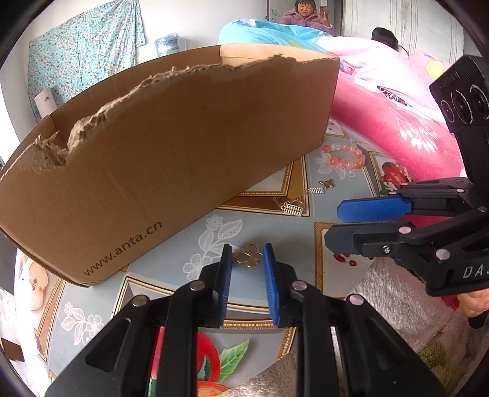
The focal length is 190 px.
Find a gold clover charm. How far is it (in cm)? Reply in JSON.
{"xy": [248, 260], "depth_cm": 12.7}
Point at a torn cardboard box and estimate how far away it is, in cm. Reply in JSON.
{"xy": [183, 147], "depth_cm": 9.6}
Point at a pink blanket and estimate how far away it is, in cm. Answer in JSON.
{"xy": [397, 128], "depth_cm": 22.2}
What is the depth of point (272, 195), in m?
0.164
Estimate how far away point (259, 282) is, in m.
0.116
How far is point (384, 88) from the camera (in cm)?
34.4
